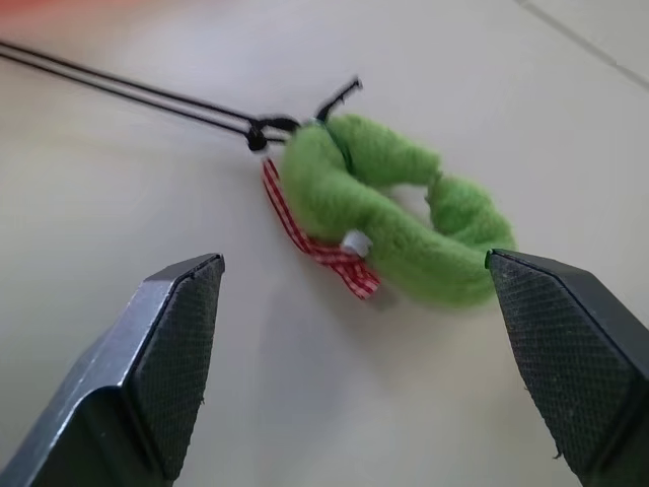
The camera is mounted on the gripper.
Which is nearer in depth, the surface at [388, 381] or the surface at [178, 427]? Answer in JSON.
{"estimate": "surface at [178, 427]"}
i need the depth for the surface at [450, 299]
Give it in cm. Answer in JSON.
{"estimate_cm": 11.9}
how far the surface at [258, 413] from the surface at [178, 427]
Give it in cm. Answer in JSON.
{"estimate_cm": 4.9}
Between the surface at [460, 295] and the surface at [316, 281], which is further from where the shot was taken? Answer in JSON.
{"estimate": "surface at [316, 281]"}
